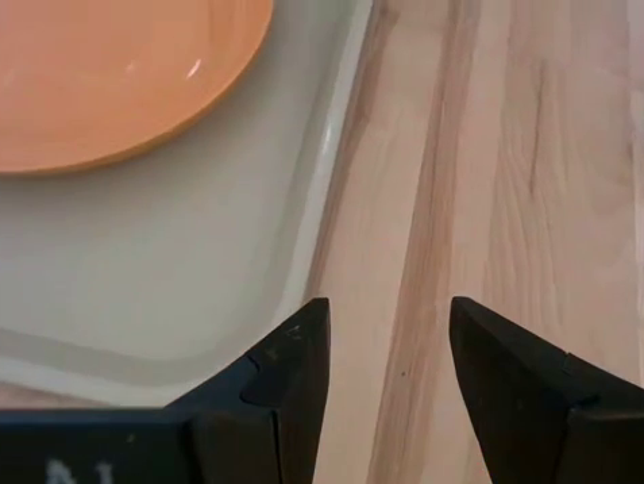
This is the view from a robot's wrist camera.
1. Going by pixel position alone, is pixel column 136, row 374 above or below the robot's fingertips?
Below.
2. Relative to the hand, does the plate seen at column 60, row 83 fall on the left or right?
Left.
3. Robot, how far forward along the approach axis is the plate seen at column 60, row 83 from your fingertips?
6.8 in.
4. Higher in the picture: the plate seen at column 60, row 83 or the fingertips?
The plate seen at column 60, row 83.
